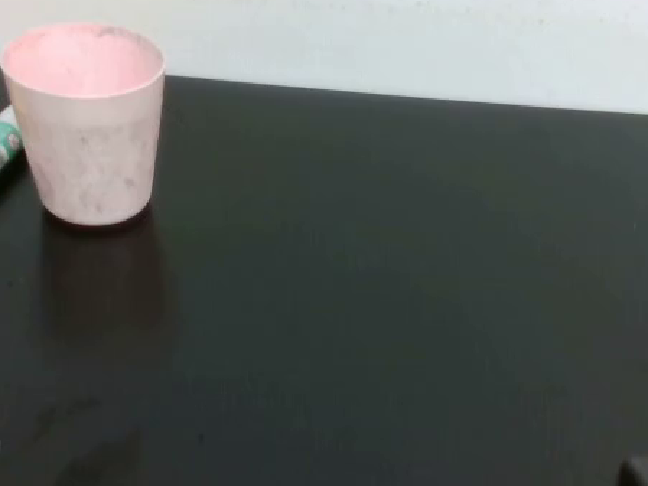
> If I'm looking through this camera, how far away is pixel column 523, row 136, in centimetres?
About 60.5 cm.
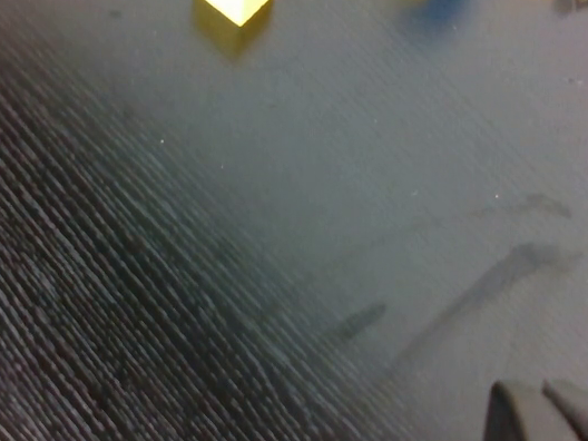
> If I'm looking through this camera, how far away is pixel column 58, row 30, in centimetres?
About 36.2 cm.
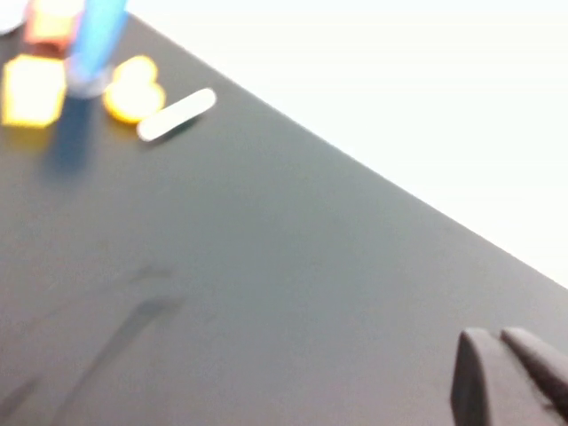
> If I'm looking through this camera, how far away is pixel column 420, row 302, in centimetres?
About 55.1 cm.
